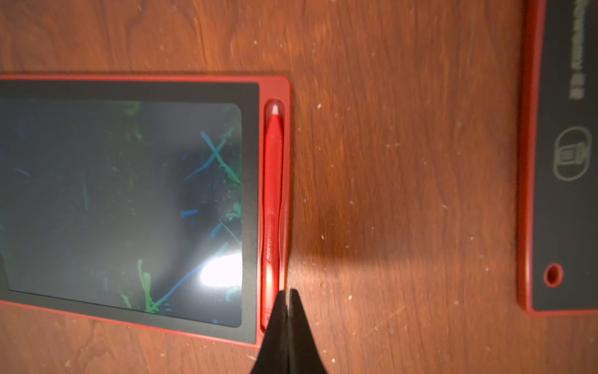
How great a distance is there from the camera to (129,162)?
11.5cm

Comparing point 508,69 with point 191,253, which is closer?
point 508,69

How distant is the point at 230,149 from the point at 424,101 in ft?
0.308

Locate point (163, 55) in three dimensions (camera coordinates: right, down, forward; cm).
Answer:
(-6.3, -5.9, 10.4)

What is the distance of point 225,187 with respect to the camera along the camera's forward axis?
11.1 centimetres

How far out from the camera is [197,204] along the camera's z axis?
11.5 cm

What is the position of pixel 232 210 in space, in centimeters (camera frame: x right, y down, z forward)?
(-3.1, 1.3, 11.3)

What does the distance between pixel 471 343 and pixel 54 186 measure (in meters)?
0.248

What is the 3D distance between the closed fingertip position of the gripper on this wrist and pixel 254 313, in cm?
4.0

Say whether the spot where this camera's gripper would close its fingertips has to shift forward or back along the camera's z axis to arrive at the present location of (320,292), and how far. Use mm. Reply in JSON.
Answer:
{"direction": "forward", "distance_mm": 22}

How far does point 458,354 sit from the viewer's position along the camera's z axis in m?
0.114

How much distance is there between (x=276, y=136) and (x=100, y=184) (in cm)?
10.4

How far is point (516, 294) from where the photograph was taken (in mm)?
105

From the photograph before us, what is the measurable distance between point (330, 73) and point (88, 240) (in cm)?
16.4

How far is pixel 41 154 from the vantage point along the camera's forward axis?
12.0 centimetres

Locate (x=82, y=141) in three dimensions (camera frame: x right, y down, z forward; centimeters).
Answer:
(-11.5, -2.2, 11.6)

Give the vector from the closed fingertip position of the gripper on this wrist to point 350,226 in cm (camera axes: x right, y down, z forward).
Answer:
(3.1, -3.0, 1.3)

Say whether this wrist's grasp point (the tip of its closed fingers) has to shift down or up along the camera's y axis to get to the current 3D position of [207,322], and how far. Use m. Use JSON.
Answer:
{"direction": "down", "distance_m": 0.028}

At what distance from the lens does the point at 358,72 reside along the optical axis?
0.095 m

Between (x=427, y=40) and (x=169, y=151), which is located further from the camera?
(x=169, y=151)

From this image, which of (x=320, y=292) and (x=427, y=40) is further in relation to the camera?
(x=320, y=292)

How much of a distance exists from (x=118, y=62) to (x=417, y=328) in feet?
0.674

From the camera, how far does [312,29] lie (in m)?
0.095

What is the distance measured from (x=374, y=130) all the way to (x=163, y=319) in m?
0.160

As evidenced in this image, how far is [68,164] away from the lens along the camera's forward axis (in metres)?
0.119
